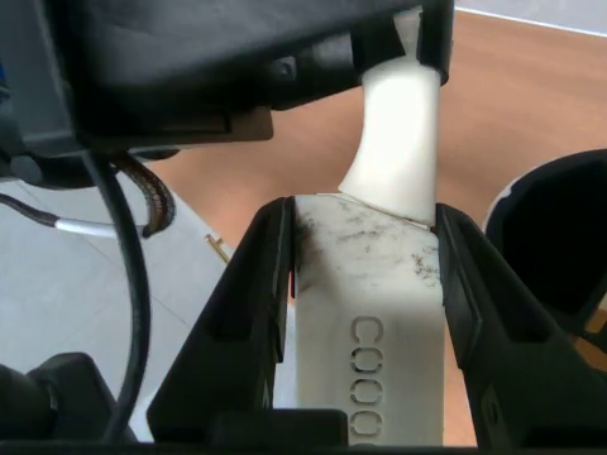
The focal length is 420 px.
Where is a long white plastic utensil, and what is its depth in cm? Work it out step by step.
Pixel: (397, 114)
Edges: (384, 211), (417, 62)
Span in the image = √((417 - 384)² + (211 - 62)²) = 153 px
True span ≈ 4.3 cm
Distance from the camera = focal length × true span / span in the image = 420 × 4.3 / 153 = 11.8 cm
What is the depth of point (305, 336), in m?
0.119
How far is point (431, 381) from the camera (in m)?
0.118
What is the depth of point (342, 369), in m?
0.119
